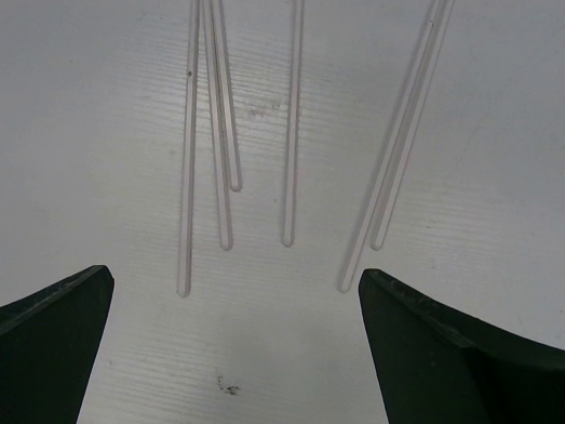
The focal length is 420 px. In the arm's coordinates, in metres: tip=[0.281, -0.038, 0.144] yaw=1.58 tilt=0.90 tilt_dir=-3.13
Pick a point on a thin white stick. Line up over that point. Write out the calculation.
Thin white stick: pixel (296, 49)
Spot straight below the gripper: (244, 257)
Gap right in the image ≈ 0.033 m
Gap up in the image ≈ 0.138 m
Image right, in the arm's axes = (cos(yaw), sin(yaw)) = (cos(1.58), sin(1.58)) = (-0.009, 1.000)
Image up, in the arm's axes = (-sin(yaw), cos(yaw)) = (-1.000, -0.009)
Move = gap right × image right + gap up × image up = 0.033 × (-0.009, 1.000) + 0.138 × (-1.000, -0.009) = (-0.138, 0.032) m
Goal = tip + move = (0.281, -0.038) + (-0.138, 0.032) = (0.143, -0.006) m
Length of the move = √((-0.138)² + 0.032²) = 0.142 m
Lined up already (within 0.02 m)? 0.142 ≥ 0.02, so no
